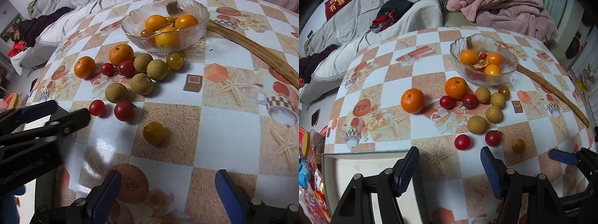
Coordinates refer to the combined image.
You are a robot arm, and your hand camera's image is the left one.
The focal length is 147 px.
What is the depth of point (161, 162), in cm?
14.3
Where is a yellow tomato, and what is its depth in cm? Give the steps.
Position in the image: (154, 132)
Opposite edges: (147, 124), (161, 141)
Apparent size = √((161 − 147)² + (141 − 124)²) = 22 px
Actual size ≈ 2.1 cm
Depth = focal length × actual size / apparent size = 147 × 2.1 / 22 = 14.0 cm
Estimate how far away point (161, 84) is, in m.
0.17
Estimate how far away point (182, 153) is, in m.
0.14
